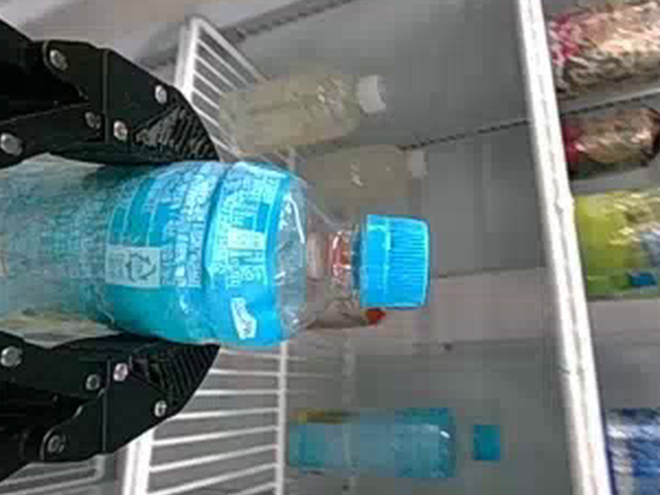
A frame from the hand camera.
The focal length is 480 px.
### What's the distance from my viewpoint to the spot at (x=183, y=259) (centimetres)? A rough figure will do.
It's about 14 cm away.

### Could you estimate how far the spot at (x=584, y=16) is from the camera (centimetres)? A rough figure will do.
About 31 cm.

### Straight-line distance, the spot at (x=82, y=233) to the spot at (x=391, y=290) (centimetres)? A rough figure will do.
I'd say 10 cm.

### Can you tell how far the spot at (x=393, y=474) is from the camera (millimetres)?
It's roughly 420 mm from the lens.

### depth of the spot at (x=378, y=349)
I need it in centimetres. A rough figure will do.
Maybe 64 cm.

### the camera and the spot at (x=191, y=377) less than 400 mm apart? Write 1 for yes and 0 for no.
1

